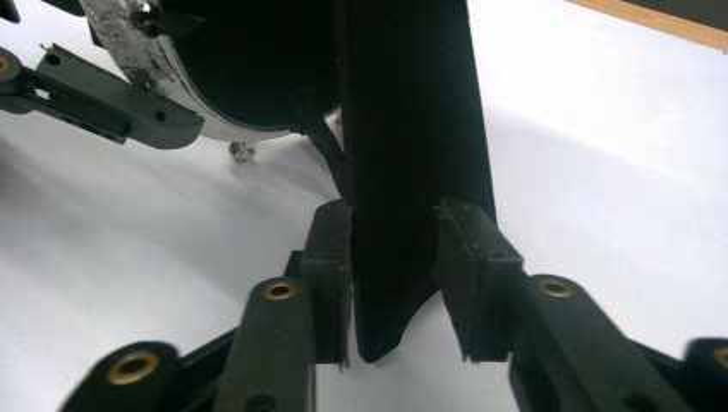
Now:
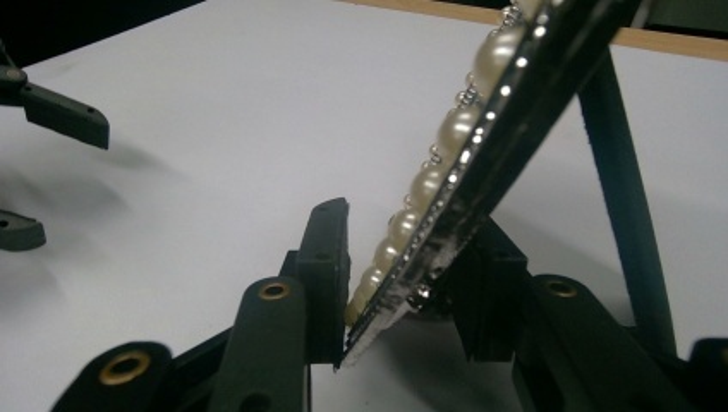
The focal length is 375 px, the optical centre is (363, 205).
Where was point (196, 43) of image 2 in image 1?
out of view
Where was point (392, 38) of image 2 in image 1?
out of view
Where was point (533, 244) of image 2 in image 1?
hidden
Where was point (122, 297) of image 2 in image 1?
[36, 199]
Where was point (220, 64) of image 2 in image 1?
out of view
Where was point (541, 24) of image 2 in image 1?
out of view
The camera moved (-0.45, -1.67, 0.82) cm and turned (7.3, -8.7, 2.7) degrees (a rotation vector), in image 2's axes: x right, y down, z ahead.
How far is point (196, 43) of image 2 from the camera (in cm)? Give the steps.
Match in image 1: out of view, so can't triangulate
Depth by eye ≈ 37.1 cm
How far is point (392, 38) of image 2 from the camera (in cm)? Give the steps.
Match in image 1: out of view, so can't triangulate
Depth by eye ≈ 34.6 cm
